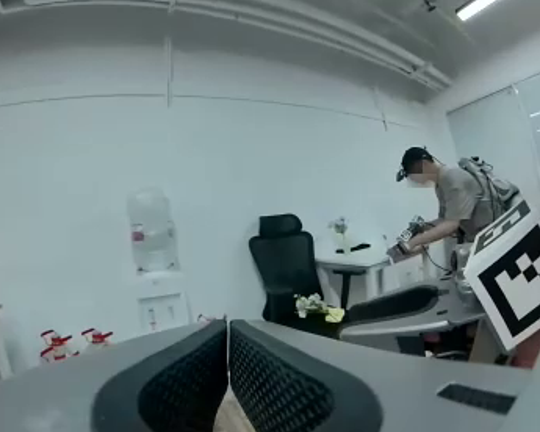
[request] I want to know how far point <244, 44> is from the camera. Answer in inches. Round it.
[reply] 77
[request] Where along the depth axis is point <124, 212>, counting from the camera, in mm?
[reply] 1342
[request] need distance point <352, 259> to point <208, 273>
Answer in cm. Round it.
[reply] 104
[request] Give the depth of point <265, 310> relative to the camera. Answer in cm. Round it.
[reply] 152
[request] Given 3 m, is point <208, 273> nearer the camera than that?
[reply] Yes
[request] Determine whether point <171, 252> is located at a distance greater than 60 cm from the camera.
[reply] Yes
